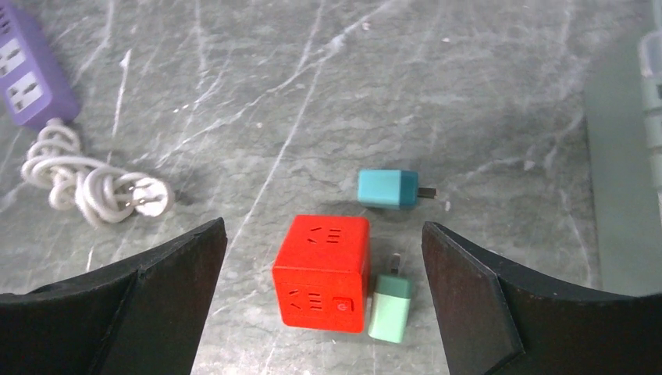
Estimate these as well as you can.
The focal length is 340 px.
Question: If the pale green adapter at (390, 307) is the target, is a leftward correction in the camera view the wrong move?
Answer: yes

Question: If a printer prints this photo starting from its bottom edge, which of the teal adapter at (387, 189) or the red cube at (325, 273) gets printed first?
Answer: the red cube

